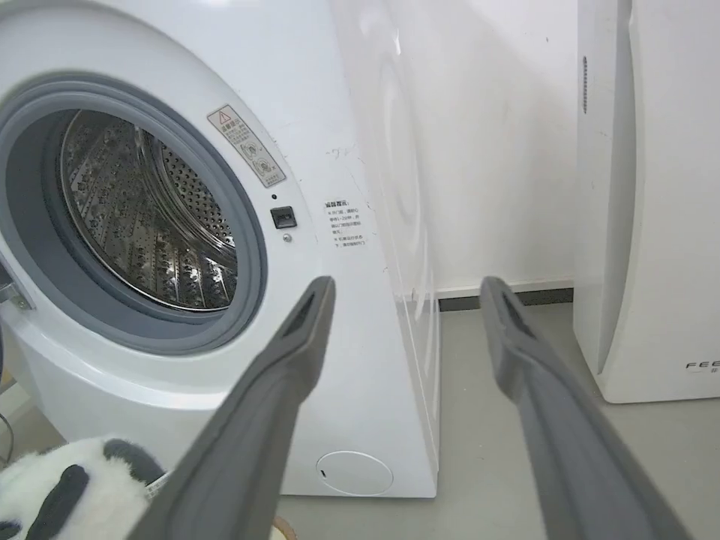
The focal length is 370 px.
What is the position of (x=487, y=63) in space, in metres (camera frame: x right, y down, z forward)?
(0.247, -0.404, 0.688)

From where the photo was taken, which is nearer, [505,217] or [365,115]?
[365,115]

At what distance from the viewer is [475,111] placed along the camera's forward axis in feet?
2.408

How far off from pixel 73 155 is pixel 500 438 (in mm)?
775

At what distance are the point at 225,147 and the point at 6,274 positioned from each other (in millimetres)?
383

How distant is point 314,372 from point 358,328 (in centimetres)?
31.8

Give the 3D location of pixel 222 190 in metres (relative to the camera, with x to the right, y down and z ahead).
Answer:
(-0.134, -0.079, 0.377)

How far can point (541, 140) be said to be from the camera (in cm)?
72.5

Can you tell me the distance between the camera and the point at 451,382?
2.521 ft

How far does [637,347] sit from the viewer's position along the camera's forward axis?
0.525 m

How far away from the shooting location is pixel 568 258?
82.8 centimetres

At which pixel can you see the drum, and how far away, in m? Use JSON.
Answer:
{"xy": [140, 217], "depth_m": 0.577}

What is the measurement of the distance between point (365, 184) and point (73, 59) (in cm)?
29.5

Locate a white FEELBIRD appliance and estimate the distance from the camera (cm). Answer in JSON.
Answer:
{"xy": [718, 210], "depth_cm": 39.7}

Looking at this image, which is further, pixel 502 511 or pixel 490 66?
pixel 490 66

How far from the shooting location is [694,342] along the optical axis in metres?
0.498

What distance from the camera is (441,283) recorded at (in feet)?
3.123

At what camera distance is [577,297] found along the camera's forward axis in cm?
68.7

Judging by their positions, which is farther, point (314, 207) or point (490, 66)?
point (490, 66)
